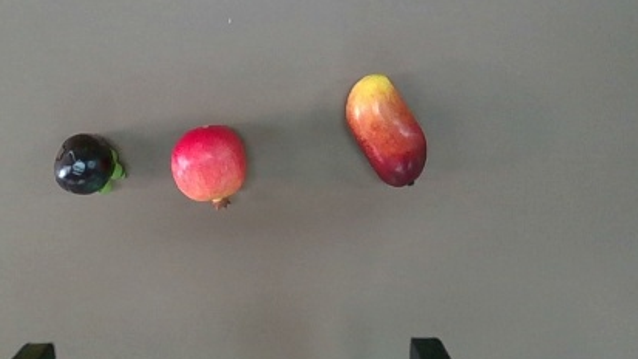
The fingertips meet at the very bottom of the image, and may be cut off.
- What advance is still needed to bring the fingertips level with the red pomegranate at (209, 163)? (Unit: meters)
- 0.42 m
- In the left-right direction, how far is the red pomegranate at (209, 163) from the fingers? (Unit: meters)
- left 0.06 m
